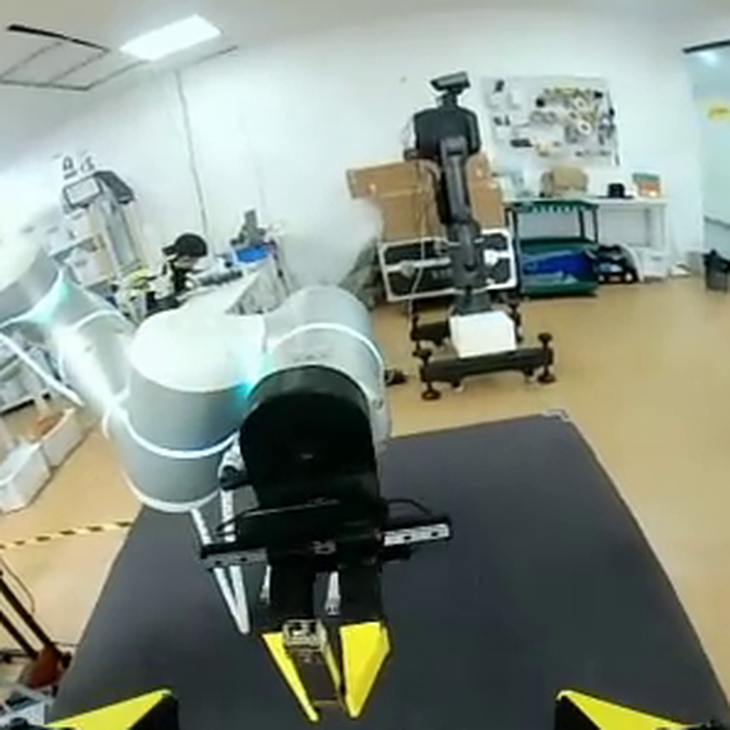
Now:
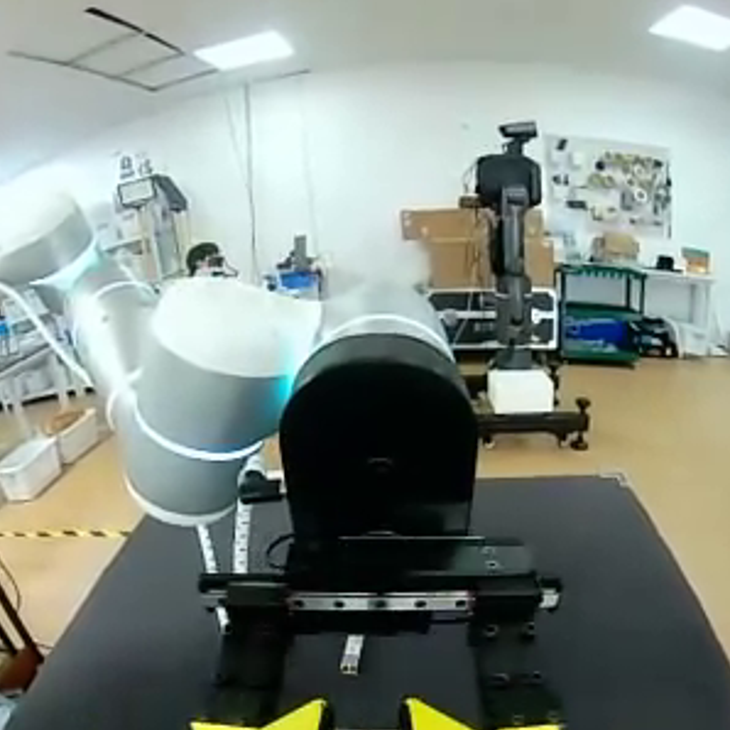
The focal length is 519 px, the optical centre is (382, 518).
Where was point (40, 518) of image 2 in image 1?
[36, 523]
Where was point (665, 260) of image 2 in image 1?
[615, 188]
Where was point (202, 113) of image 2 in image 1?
[136, 104]
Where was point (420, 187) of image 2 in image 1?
[363, 145]
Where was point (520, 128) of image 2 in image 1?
[451, 80]
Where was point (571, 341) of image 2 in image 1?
[530, 277]
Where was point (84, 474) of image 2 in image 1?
[73, 473]
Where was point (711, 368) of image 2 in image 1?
[673, 289]
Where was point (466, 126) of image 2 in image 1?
[403, 78]
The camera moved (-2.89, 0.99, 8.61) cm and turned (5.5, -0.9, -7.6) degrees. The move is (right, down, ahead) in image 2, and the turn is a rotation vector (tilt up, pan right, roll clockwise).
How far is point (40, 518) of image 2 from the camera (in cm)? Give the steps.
In image 1: (36, 523)
Lens distortion: too large to triangulate
Depth by eye ≈ 227.9 cm
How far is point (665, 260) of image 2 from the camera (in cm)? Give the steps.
In image 1: (615, 188)
Lens distortion: too large to triangulate
Depth by eye ≈ 328.6 cm
